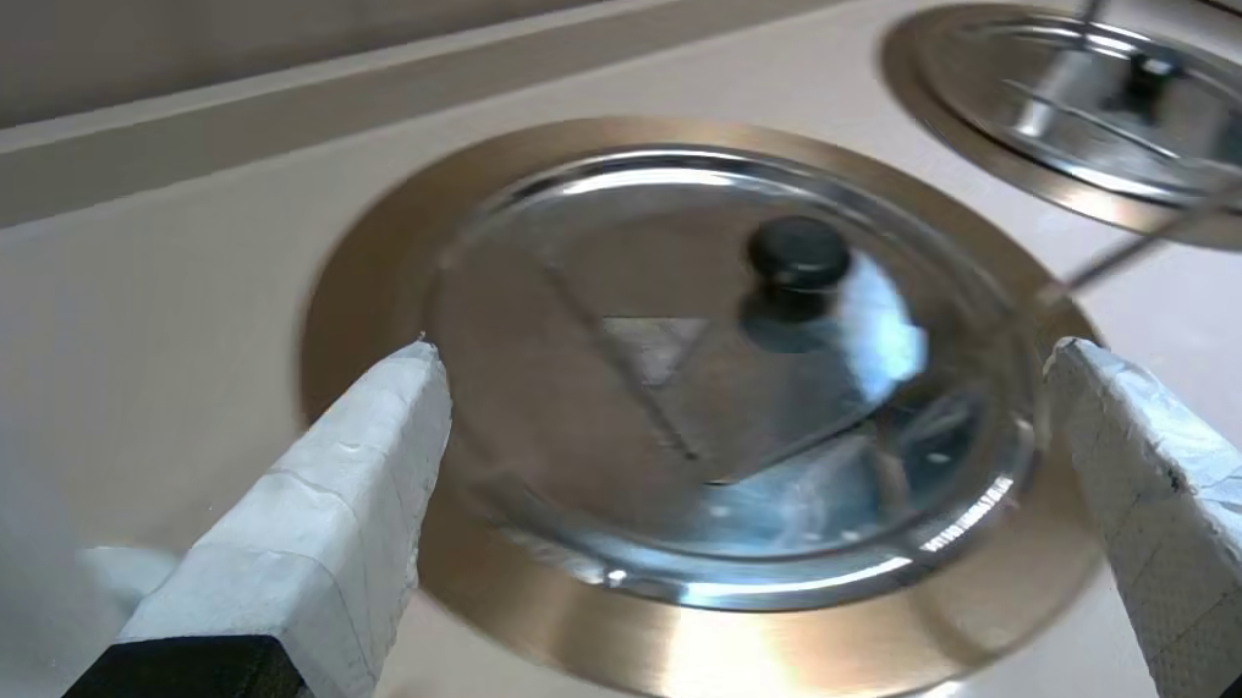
> gripper aperture needed for the knob at (797, 247)? Roughly is fine.
About 4 cm across.
> How far away does the lid at (726, 446) sit from the point where this was shot? Roughly is fine.
About 26 cm.
> Give an estimate of the distance between the lid at (726, 446) and the knob at (797, 247). Roughly is fine.
Close to 9 cm.
> Distance of the knob at (797, 247) from the lens? Roughly is fine.
Maybe 30 cm.
